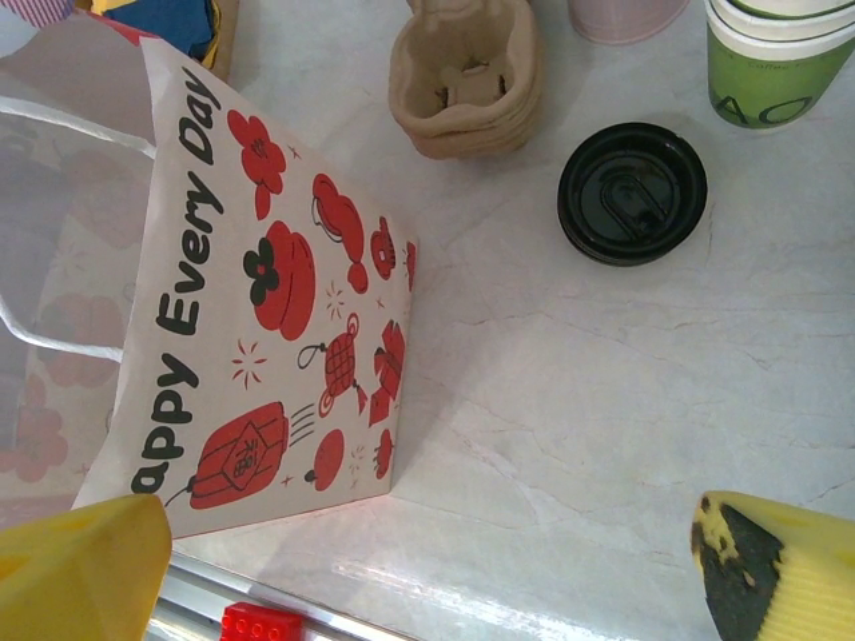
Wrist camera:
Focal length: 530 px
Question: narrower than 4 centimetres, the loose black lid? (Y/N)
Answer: N

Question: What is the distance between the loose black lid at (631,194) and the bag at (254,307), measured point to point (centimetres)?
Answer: ~26.0 centimetres

